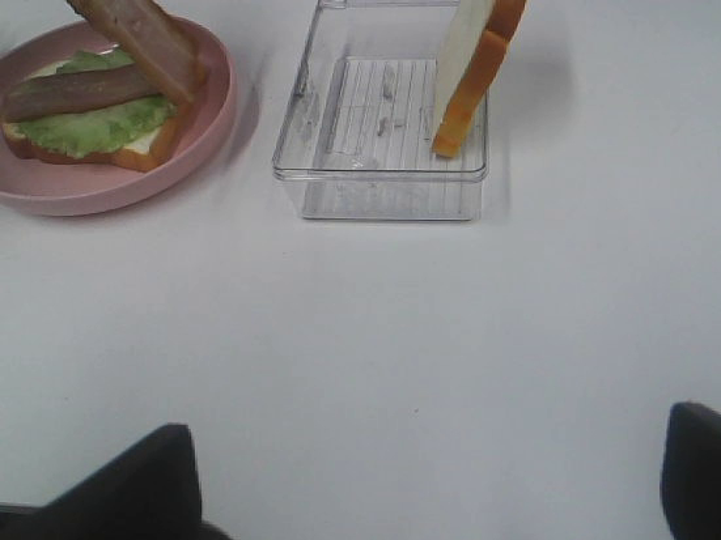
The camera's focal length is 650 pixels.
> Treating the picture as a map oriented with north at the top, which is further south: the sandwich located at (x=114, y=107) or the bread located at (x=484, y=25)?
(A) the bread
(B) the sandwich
(B) the sandwich
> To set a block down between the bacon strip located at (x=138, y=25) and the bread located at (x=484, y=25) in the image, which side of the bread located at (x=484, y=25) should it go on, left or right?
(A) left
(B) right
(A) left
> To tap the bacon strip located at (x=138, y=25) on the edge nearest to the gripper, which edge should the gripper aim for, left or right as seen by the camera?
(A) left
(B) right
(B) right
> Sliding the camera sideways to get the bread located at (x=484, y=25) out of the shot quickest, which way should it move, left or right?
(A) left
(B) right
(A) left
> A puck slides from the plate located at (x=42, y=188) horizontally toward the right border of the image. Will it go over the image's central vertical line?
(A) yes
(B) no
(A) yes
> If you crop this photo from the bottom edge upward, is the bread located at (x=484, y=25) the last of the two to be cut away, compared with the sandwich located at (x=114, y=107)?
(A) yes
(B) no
(A) yes
